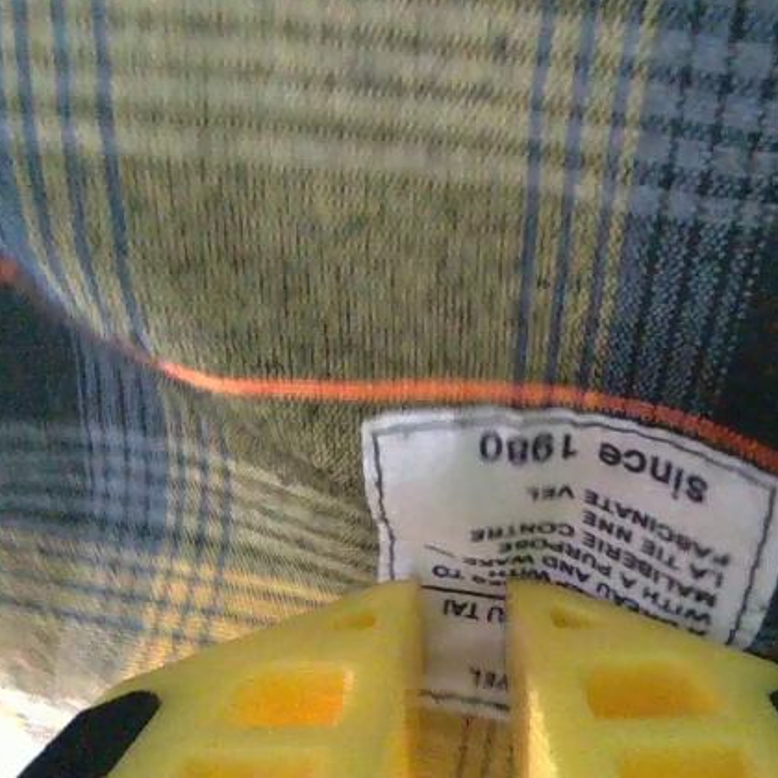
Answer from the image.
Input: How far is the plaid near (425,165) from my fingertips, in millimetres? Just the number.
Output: 59
